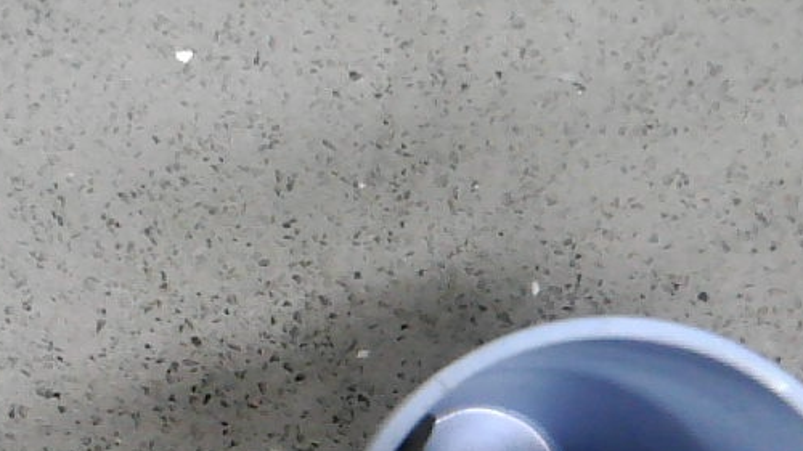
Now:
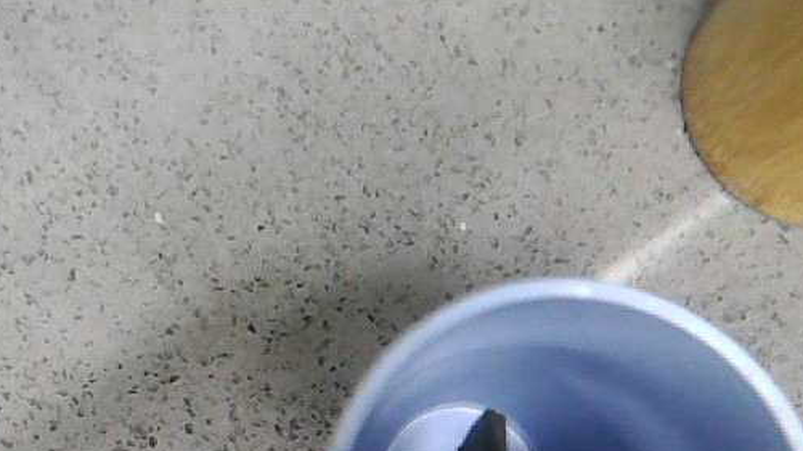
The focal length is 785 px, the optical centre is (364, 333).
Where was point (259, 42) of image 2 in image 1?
out of view
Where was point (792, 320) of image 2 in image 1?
out of view
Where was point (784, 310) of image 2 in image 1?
out of view
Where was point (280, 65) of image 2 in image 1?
out of view
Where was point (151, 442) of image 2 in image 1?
out of view
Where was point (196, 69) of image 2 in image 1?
out of view
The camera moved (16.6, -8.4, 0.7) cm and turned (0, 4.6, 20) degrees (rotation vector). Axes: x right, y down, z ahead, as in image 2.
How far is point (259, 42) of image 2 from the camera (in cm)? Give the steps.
In image 1: out of view, so can't triangulate
Depth by eye ~ 23.8 cm
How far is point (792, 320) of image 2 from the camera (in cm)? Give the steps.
In image 1: out of view, so can't triangulate
Depth by eye ~ 23.2 cm
